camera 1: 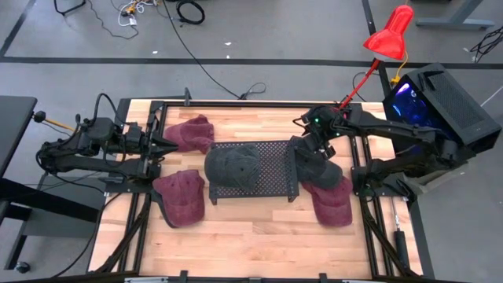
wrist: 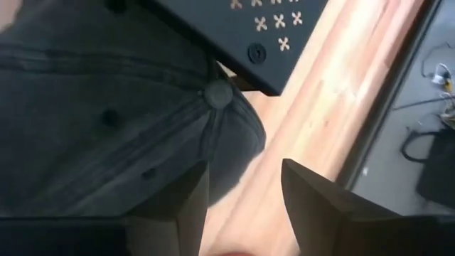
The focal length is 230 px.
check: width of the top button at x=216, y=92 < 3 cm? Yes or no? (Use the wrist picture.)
Yes
